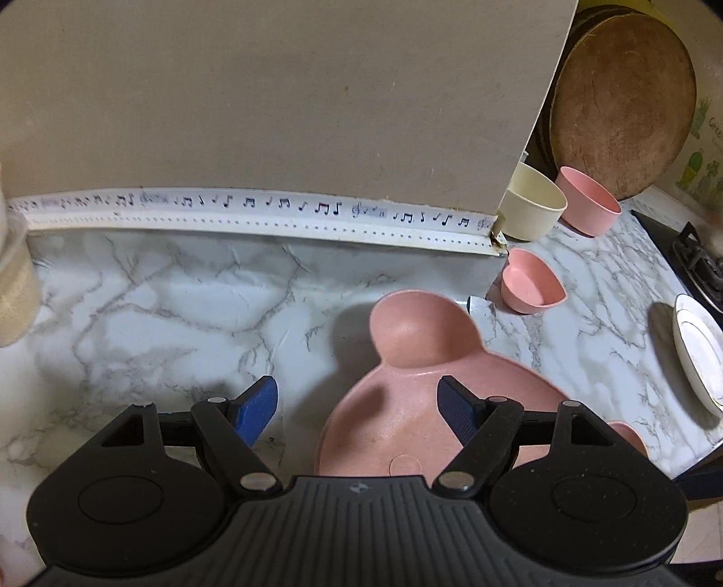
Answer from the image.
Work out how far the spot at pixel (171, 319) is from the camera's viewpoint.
22 centimeters
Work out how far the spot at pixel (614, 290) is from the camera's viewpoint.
33 centimeters
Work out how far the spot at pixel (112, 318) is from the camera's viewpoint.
21 centimeters
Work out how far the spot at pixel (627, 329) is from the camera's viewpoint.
29 centimeters
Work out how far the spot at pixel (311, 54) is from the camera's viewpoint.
14 centimeters
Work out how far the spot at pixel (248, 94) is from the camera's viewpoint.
16 centimeters
